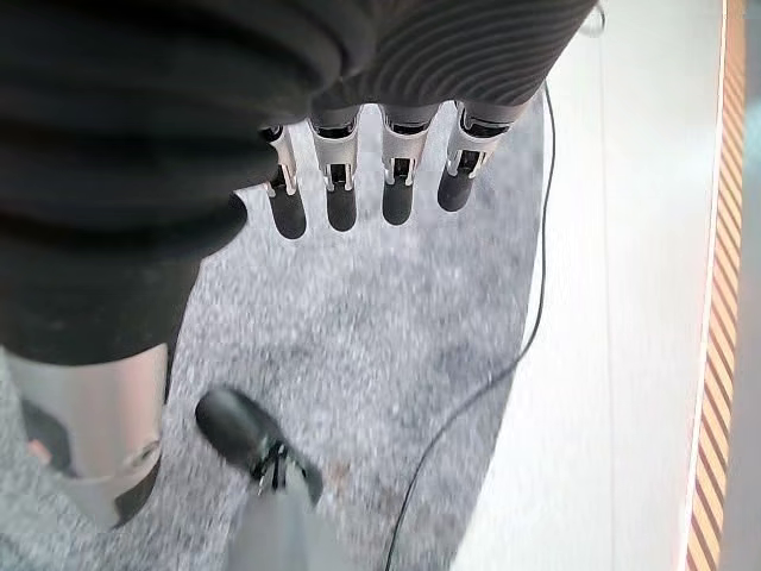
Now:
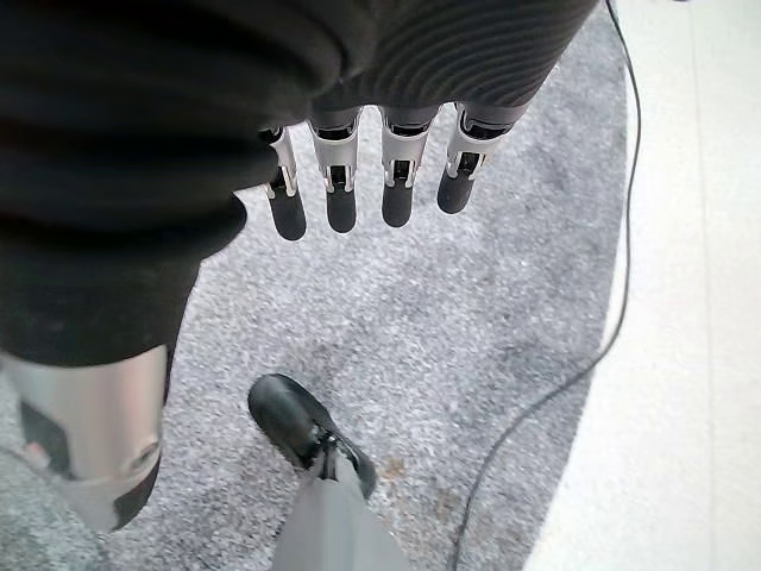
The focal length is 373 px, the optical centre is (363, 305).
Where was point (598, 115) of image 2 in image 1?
[520, 139]
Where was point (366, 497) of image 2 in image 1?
[314, 505]
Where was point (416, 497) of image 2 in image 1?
[361, 498]
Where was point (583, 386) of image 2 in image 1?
[506, 383]
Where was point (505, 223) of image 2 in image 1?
[440, 236]
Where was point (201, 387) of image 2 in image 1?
hidden
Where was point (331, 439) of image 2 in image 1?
[280, 450]
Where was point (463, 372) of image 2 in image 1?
[404, 377]
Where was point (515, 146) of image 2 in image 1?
hidden
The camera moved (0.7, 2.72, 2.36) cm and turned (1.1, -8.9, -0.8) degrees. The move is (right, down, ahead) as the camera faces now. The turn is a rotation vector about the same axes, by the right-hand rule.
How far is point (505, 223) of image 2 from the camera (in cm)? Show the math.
Match in image 1: (440, 236)
Lens distortion: small
Corrected for the turn = (440, 236) rotated by (-1.1, 8.9, 0.8) degrees = (504, 242)
Parallax in y = 242 - 223 = 19 px
Pixels from centre = 242 - 305 = -63 px
Depth = (focal length · move down - pixels from centre · move ahead) / parallax = (373 · 2.72 - (-63) · 2.36) / 19 = (1014.56 - (-148.68)) / 19 = 1163.24 / 19 = 61.2 cm
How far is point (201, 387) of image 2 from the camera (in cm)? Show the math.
Match in image 1: hidden, so can't triangulate
Depth ≈ 48.2 cm
